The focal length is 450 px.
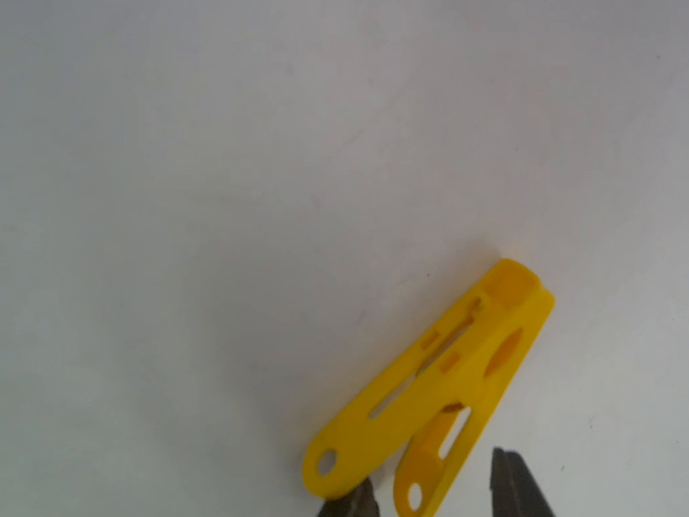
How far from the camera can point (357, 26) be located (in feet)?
0.230

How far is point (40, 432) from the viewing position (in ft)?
0.247

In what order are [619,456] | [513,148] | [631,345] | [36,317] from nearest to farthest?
[36,317] < [513,148] < [631,345] < [619,456]

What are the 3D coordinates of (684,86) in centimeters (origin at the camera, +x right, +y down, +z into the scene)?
(9.8, -4.6, 11.1)

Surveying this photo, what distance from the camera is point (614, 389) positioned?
0.499 feet

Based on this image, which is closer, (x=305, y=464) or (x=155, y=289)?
(x=155, y=289)

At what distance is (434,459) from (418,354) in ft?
0.076

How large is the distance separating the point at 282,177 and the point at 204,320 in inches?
1.00

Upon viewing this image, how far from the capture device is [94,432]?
0.258ft

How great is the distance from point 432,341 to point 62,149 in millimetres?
73

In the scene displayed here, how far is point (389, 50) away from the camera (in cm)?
7.4

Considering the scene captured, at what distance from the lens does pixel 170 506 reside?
90 millimetres

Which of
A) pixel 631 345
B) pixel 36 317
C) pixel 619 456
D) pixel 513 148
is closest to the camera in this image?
pixel 36 317

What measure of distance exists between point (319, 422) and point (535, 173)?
7.0 cm

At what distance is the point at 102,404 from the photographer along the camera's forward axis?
77 mm

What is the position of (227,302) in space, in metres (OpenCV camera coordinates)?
(-0.018, 0.006, 0.079)

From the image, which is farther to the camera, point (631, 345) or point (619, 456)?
point (619, 456)

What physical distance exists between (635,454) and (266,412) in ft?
0.577

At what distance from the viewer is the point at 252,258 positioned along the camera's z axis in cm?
7.8

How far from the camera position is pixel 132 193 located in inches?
2.65

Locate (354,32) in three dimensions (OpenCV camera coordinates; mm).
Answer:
(2, -34, 70)

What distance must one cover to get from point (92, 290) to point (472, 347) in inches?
2.66

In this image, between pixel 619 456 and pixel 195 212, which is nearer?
pixel 195 212
